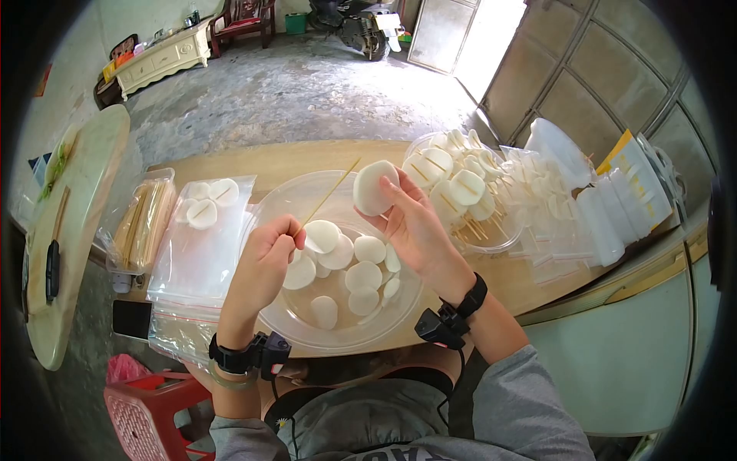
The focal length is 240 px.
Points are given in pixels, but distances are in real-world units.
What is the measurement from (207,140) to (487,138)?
2.065 meters

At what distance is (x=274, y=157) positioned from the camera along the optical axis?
44.4 centimetres

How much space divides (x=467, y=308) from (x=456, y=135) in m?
0.286

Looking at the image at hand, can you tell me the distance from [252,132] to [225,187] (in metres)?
1.148

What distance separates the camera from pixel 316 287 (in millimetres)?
346

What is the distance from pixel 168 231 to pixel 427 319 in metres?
0.420

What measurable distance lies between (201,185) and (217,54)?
2.638 meters

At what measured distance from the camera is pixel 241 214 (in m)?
0.352

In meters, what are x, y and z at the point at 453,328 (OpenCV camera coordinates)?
(0.099, 0.111, 0.241)

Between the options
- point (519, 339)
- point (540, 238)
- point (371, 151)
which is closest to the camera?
point (519, 339)

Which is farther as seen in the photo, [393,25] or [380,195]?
[393,25]

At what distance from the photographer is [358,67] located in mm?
1788

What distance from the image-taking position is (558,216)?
34.9cm

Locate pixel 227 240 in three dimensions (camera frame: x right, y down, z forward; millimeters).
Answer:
(-213, 14, 318)

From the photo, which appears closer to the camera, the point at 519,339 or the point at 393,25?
the point at 519,339

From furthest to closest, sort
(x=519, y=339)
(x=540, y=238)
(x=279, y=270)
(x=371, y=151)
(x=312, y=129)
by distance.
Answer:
(x=312, y=129), (x=371, y=151), (x=540, y=238), (x=519, y=339), (x=279, y=270)

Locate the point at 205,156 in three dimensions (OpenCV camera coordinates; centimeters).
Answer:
(-37.4, -17.4, 43.4)

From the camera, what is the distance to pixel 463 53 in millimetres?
1614

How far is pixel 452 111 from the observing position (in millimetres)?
1634

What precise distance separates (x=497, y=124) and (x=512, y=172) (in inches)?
60.50

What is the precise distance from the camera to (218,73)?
1.483m

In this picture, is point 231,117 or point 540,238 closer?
point 540,238

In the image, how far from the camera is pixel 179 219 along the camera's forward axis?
30.9 centimetres
